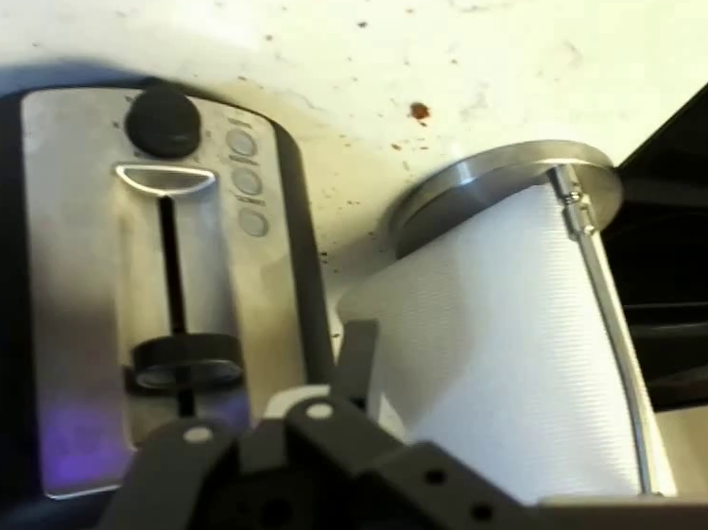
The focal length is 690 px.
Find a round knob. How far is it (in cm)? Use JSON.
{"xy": [162, 118], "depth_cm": 27.4}
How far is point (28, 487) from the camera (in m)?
0.219
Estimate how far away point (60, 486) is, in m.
0.219
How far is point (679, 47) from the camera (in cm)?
37.6
